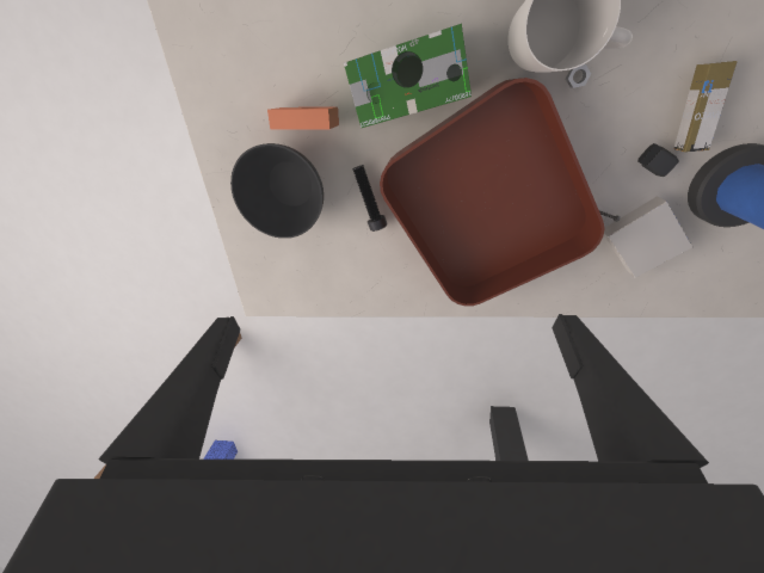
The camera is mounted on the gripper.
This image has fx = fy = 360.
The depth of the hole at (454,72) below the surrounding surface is 15 mm.
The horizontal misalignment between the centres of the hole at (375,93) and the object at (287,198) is 164 mm.
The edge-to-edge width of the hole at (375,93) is 19 mm.
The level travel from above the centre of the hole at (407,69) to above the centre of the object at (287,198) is 200 mm.
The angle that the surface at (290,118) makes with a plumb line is 90 degrees.
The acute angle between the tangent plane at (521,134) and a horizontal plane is 0 degrees.
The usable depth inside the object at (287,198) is 49 mm.
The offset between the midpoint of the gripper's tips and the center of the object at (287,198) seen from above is 178 mm.
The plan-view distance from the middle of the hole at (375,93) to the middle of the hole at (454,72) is 76 mm.
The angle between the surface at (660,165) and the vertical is 88 degrees.
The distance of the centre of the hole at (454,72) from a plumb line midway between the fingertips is 82 mm.
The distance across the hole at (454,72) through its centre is 14 mm.
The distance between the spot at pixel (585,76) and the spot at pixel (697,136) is 134 mm.
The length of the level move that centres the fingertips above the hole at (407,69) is 82 mm.
